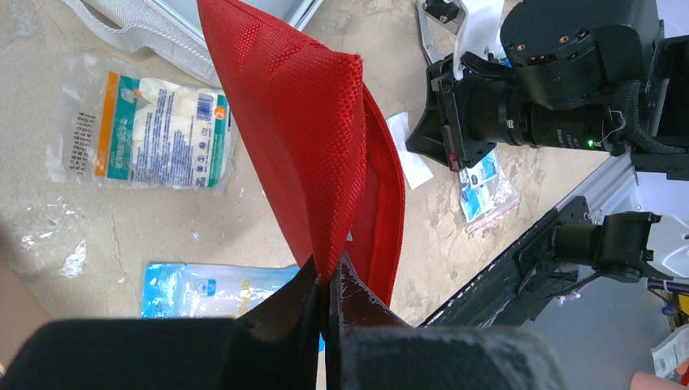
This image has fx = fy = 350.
1. Estimate the distance between the camera and pixel (505, 62).
320 mm.
2. What distance separates pixel (55, 47) from pixel (469, 149)?
337 mm.
3. I want to know how far pixel (582, 332) is from the camera.
599 mm.
4. Distance from camera to pixel (225, 240): does it exceed 400 mm? True or false?
False.
5. Depth estimate for pixel (469, 149), please.
318 mm.
6. Is the camera more than 97 mm away from pixel (595, 90)? True or false?
True.
7. Pixel (485, 166) and pixel (55, 47): which of them is farther from the lens?
Pixel (485, 166).
